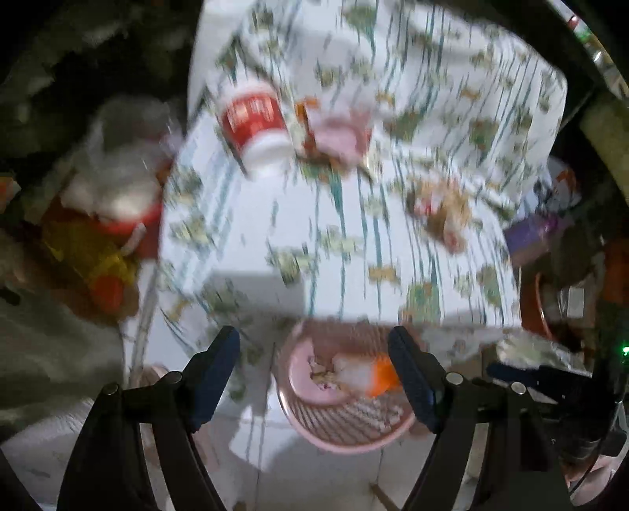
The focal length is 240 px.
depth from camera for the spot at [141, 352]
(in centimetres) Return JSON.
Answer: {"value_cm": 41.5}
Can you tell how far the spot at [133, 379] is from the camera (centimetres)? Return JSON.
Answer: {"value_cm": 37.0}
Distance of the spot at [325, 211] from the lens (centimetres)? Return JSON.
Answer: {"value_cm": 28.1}
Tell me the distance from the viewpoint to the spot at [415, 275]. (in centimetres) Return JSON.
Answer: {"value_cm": 27.7}
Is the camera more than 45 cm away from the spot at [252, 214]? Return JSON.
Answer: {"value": false}
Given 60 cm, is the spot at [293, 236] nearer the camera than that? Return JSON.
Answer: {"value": true}
